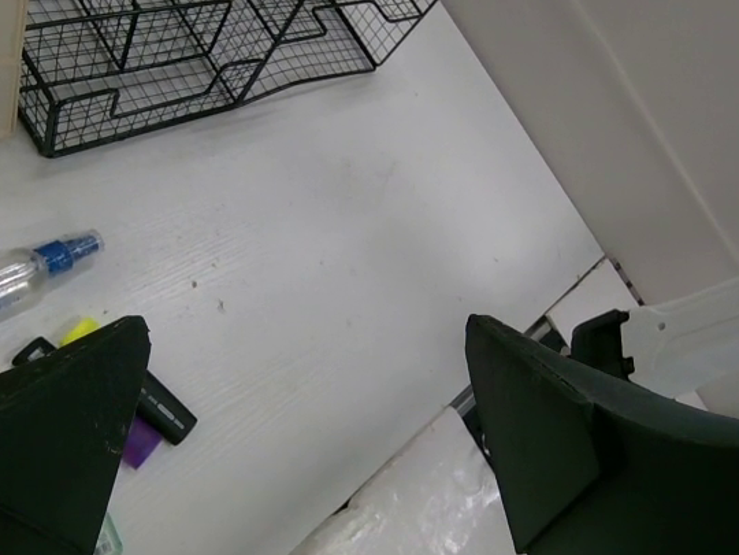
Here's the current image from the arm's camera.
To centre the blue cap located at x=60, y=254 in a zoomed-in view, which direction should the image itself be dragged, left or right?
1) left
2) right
2
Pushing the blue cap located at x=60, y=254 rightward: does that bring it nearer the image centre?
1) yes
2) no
1
